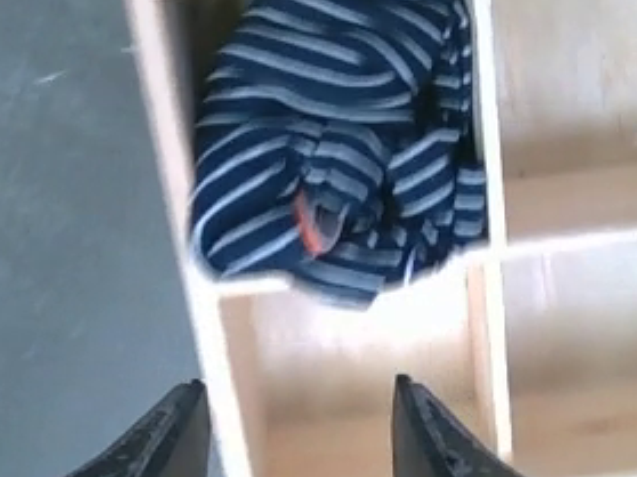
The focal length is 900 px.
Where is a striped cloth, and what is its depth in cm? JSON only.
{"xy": [334, 126], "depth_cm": 21.0}
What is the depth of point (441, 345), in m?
0.290
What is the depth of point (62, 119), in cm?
26.3
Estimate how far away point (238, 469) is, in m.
0.245
